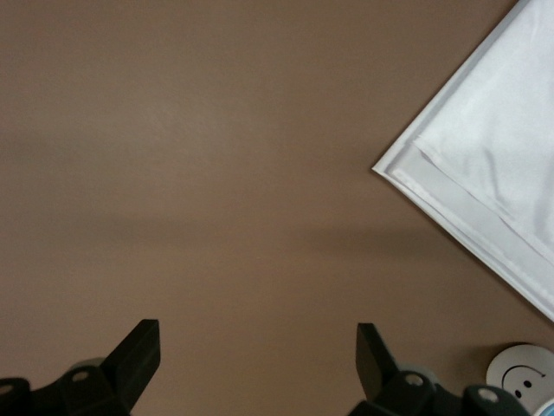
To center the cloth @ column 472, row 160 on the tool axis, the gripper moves 23.1 cm right and 10.1 cm up.
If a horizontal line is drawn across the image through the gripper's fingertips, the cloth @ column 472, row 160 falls above it.
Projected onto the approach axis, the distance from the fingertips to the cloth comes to 22.8 cm.
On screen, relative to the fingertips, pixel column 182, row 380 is lower.
